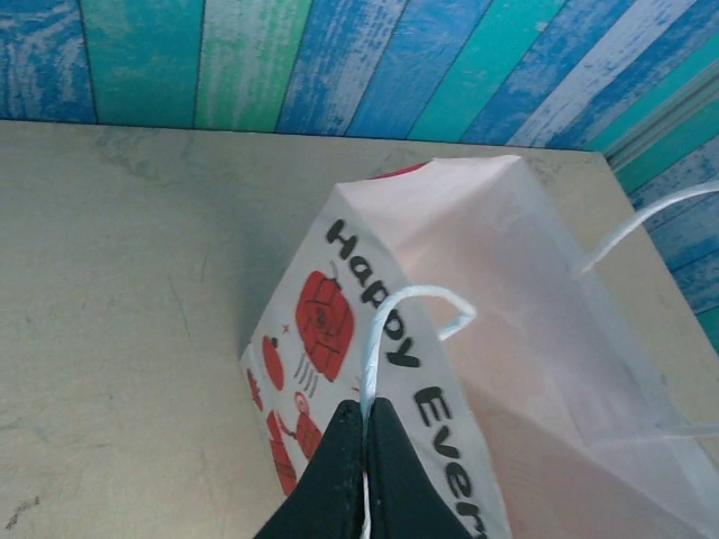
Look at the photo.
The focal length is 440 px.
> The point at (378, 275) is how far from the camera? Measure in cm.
16.5 centimeters
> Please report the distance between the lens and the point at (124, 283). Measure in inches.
14.8 inches
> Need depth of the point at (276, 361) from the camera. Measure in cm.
26.0 centimeters
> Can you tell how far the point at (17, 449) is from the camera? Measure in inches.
11.9 inches
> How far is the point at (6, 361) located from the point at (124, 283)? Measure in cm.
9.8 centimeters
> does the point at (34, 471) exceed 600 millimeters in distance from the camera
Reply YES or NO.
NO
